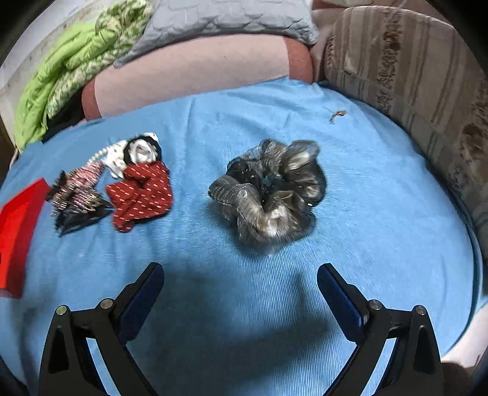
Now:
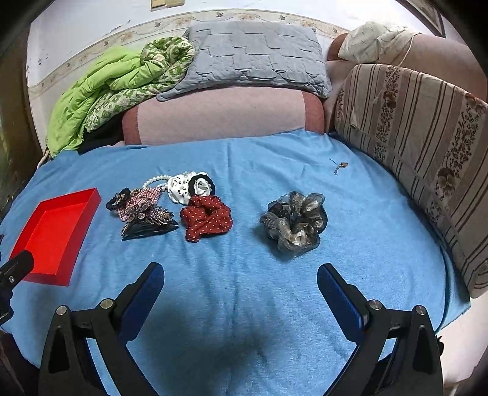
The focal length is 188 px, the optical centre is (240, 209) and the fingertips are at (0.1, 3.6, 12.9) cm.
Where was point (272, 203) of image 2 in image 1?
[233, 161]
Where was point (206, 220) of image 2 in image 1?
[133, 200]
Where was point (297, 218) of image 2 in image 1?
[273, 183]
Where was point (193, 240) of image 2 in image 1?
[122, 230]
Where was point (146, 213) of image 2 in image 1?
[70, 200]
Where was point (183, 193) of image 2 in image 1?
[120, 165]
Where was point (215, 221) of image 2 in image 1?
[146, 199]
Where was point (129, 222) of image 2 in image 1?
[57, 214]
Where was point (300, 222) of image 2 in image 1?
[279, 191]
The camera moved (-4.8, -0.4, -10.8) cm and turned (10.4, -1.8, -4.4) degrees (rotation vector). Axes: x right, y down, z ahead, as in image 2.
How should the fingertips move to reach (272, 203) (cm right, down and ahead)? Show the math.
In image 1: (233, 161)
Lens distortion: small
With the camera's turn undone = (233, 161) rotated by (-10.4, 1.8, 4.4) degrees = (241, 196)
Parallax in x = 241 - 272 = -31 px
Pixels from centre = 241 - 240 = 1 px
Depth = (focal length · move right - pixels from centre · move ahead) / parallax = (188 · (-4.8) - 1 · (-10.8)) / (-31) = (-902.4 - (-10.8)) / (-31) = -891.6 / (-31) = 28.8 cm
Right of the camera = (x - centre x) · depth / focal length = (272 - 240) · 28.8 / 188 = 4.9 cm
Down from the camera = (y - centre y) · depth / focal length = (203 - 209) · 28.8 / 188 = -0.9 cm
Offset = (right, down, depth) - fingertips = (4.9, -0.9, 28.8) - (0.1, 3.6, 12.9) = (4.8, -4.5, 15.9) cm
Between the fingers? no
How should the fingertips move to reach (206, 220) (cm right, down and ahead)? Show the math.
In image 1: (133, 200)
Lens distortion: too large to triangulate
Depth ≈ 26.7 cm
Right of the camera ≈ -5.0 cm
Down from the camera ≈ 1.6 cm
Offset = (right, down, depth) - fingertips = (-5.0, 1.6, 26.7) - (0.1, 3.6, 12.9) = (-5.1, -2.0, 13.8) cm
Between the fingers? no
